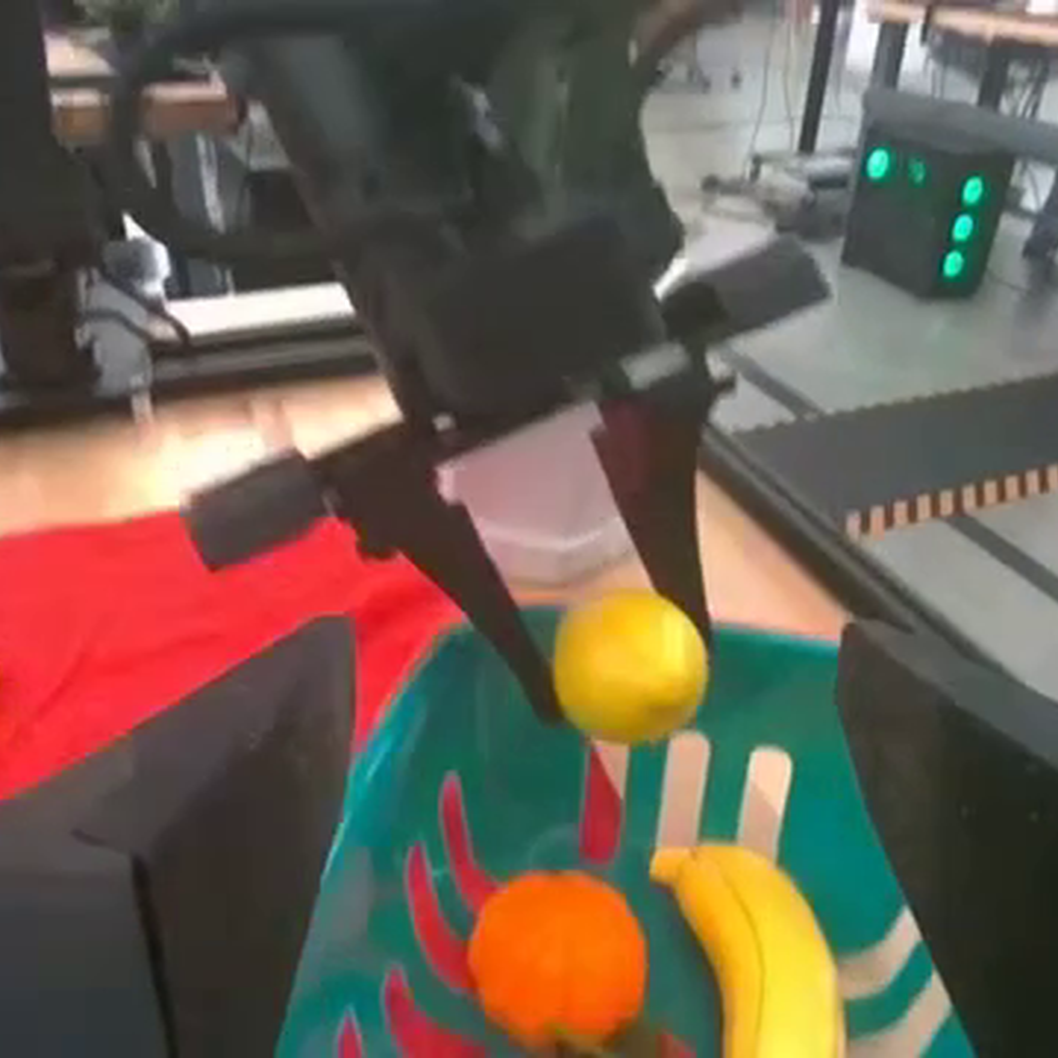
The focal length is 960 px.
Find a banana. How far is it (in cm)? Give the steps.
Location: (739, 897)
Edges: (714, 967), (818, 925)
Size in the image = √((818 − 714)² + (967 − 925)²) = 112 px
Actual size ≈ 3.2 cm
Distance = focal length × actual size ÷ size in the image = 960 × 3.2 ÷ 112 = 27.4 cm
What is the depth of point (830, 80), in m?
3.829
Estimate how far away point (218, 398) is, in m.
0.654
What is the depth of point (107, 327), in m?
0.674
